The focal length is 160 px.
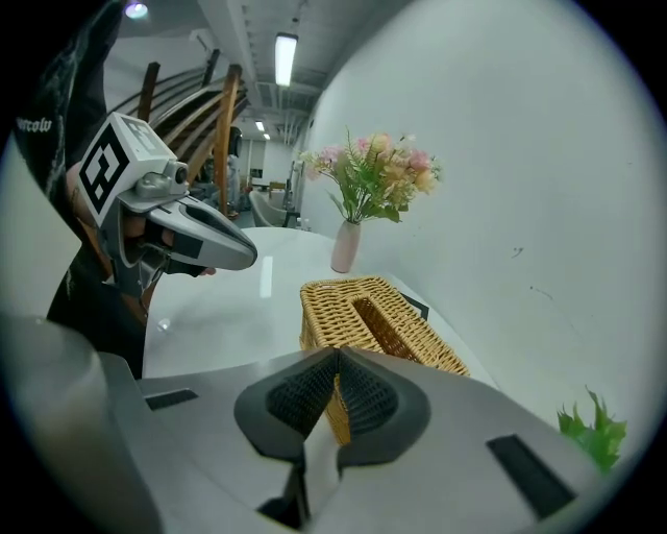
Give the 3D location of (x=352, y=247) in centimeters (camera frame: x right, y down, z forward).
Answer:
(3.9, -5.0, 37.6)

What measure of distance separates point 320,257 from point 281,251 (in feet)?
0.374

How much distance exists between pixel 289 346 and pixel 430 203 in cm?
46.1

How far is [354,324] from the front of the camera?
6.15 inches

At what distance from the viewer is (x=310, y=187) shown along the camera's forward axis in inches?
80.49

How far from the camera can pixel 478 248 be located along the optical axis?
0.262 meters

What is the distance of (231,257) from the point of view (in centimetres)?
13.4

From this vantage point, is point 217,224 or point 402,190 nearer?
point 217,224

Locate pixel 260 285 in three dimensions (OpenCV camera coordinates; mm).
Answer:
(-163, 35, 315)

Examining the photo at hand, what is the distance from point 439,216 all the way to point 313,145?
2506mm

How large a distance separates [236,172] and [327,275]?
3475 millimetres

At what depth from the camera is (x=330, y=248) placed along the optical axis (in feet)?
1.714

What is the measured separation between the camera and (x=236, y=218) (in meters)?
2.784

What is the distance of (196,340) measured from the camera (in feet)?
0.595

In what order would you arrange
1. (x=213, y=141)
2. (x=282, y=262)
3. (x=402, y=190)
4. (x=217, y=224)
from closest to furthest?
1. (x=217, y=224)
2. (x=402, y=190)
3. (x=282, y=262)
4. (x=213, y=141)

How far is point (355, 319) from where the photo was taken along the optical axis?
6.40 inches

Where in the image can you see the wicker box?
(365, 318)

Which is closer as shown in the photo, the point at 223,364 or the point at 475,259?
the point at 223,364
